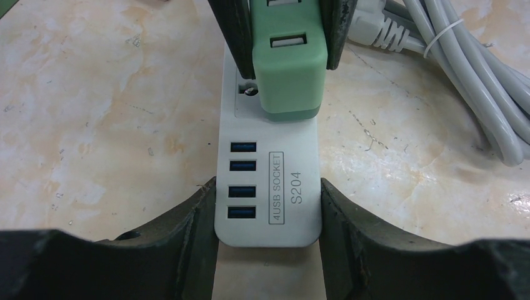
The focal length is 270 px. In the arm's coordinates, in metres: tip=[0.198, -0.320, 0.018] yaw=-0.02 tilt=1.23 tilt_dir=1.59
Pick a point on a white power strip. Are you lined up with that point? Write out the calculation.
White power strip: pixel (267, 197)
Where the gripper would land, going straight down: (269, 185)
Error right in the picture ≈ 0.002 m
Error up in the picture ≈ -0.012 m
Picture right, in the arm's axes = (cos(yaw), sin(yaw)) = (cos(-0.02), sin(-0.02)) = (1.000, -0.020)
Picture up, in the arm's axes = (-sin(yaw), cos(yaw)) = (0.020, 1.000)
Move = error right · picture right + error up · picture up = 0.002 · (1.000, -0.020) + (-0.012) · (0.020, 1.000) = (0.002, -0.012) m
Target = tip + move = (0.198, -0.320) + (0.002, -0.012) = (0.200, -0.332) m
Length of the move = √(0.002² + (-0.012)²) = 0.012 m
Lined up (within 0.02 m)? 0.012 < 0.02, so yes
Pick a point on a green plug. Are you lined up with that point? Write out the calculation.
Green plug: pixel (289, 49)
Where the gripper would land, going straight down: (269, 185)
Error right in the picture ≈ 0.014 m
Error up in the picture ≈ 0.029 m
Picture right, in the arm's axes = (cos(yaw), sin(yaw)) = (cos(-0.02), sin(-0.02)) = (1.000, -0.020)
Picture up, in the arm's axes = (-sin(yaw), cos(yaw)) = (0.020, 1.000)
Move = error right · picture right + error up · picture up = 0.014 · (1.000, -0.020) + 0.029 · (0.020, 1.000) = (0.015, 0.029) m
Target = tip + move = (0.198, -0.320) + (0.015, 0.029) = (0.213, -0.291) m
Length of the move = √(0.015² + 0.029²) = 0.033 m
Lined up (within 0.02 m)? 0.033 ≥ 0.02, so no
